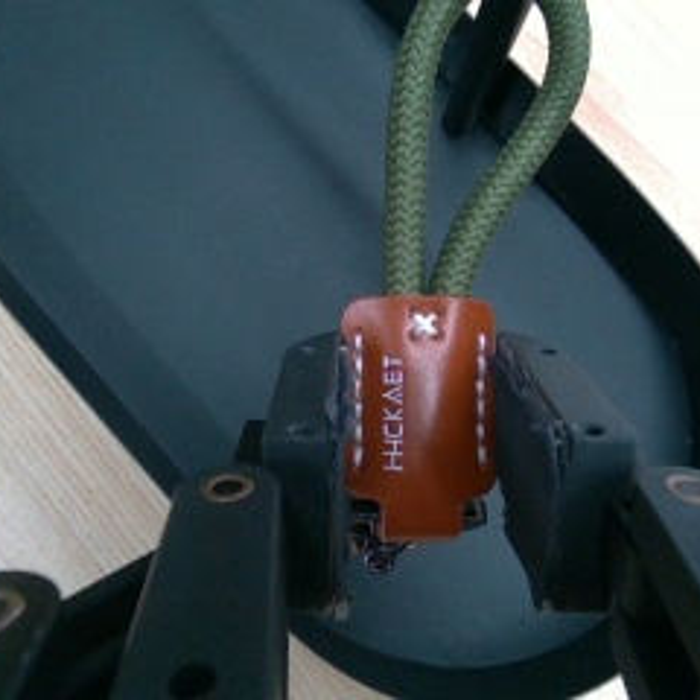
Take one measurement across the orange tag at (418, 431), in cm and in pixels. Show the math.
Real size ≈ 3.7 cm
Edge pixels: (418, 296), (418, 538)
Size in pixels = 538 - 296 = 242 px
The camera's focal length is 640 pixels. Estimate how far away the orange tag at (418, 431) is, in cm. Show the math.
Distance = focal length · real size / size in pixels = 640 · 3.7 / 242 = 9.8 cm
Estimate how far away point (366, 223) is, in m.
0.206
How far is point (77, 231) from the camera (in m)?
0.198
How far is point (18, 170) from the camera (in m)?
0.199
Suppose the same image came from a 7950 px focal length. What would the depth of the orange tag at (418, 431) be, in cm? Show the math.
Distance = focal length · real size / size in pixels = 7950 · 3.7 / 242 = 121.5 cm
